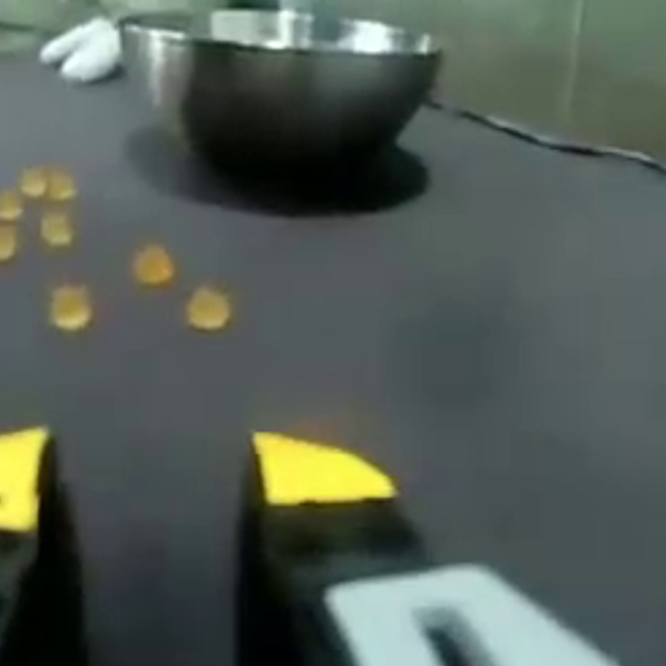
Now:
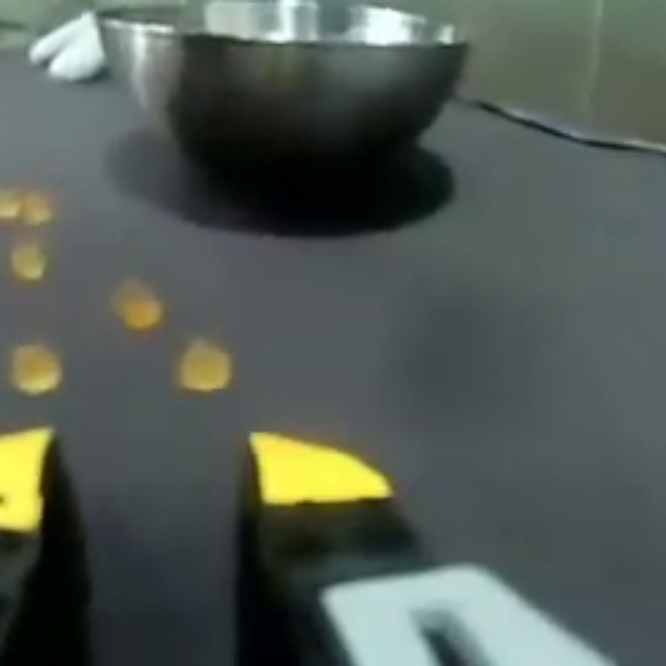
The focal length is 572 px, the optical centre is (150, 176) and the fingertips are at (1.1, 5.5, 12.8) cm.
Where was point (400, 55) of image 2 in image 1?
[381, 62]
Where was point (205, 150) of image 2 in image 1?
[213, 147]
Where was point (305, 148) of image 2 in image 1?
[302, 148]
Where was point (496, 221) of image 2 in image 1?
[476, 219]
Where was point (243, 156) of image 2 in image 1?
[248, 153]
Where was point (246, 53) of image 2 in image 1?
[249, 58]
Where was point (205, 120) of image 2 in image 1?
[214, 121]
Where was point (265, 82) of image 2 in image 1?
[265, 86]
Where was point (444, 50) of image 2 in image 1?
[420, 58]
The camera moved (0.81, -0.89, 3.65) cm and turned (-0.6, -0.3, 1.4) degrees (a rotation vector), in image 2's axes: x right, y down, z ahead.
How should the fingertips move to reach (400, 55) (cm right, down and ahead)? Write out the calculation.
Match in image 1: (381, 62)
Lens distortion: too large to triangulate
Depth by eye ≈ 20.3 cm
Right of the camera ≈ 9.7 cm
Down from the camera ≈ -4.7 cm
Offset = (right, down, depth) - fingertips = (9.7, -4.7, 20.3) - (1.1, 5.5, 12.8) = (8.6, -10.2, 7.5) cm
Would the fingertips close on that exact spot? no
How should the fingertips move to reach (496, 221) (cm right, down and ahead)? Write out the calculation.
Match in image 1: (476, 219)
Lens distortion: too large to triangulate
Depth by eye ≈ 25.6 cm
Right of the camera ≈ 17.8 cm
Down from the camera ≈ 2.3 cm
Offset = (right, down, depth) - fingertips = (17.8, 2.3, 25.6) - (1.1, 5.5, 12.8) = (16.7, -3.2, 12.8) cm
Would the fingertips close on that exact spot? no
